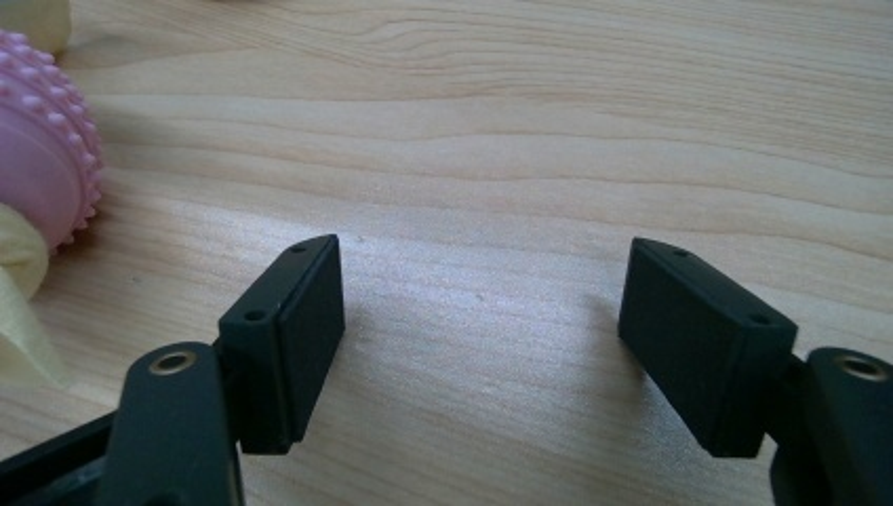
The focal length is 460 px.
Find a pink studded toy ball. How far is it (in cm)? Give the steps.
Location: (51, 163)
Edges: (50, 57), (50, 247)
Span in pixels = 247 - 57 = 190 px
Real span ~ 4.1 cm
Distance from the camera = focal length * real span / span in pixels = 460 * 4.1 / 190 = 9.9 cm
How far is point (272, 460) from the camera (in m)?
0.09
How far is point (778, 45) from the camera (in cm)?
15.1
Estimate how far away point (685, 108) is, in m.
0.14
